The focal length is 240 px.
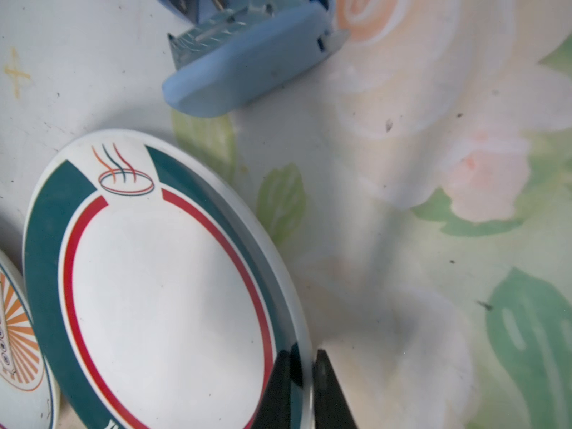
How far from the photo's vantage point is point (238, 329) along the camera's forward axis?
0.367ft

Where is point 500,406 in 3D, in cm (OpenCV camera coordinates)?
(7.6, 6.3, 7.8)

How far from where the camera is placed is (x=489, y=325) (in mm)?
76

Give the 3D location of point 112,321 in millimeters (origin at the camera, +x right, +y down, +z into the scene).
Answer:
(-104, 61, 149)

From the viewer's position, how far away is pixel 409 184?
3.17 inches

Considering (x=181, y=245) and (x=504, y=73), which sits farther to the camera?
(x=181, y=245)

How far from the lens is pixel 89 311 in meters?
0.156

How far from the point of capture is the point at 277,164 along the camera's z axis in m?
0.098

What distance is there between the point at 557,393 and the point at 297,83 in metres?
0.132

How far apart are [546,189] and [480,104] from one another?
3.0 cm

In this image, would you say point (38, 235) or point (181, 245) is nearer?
point (181, 245)

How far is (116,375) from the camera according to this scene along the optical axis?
157 millimetres

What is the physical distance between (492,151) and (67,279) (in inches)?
8.87

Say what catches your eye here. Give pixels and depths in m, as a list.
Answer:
- banded plate [166, 297]: 0.129 m

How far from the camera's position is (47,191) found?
0.481 feet

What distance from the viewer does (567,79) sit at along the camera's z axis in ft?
0.203

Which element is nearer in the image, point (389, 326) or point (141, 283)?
point (389, 326)

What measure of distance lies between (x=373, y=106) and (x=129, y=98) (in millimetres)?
114
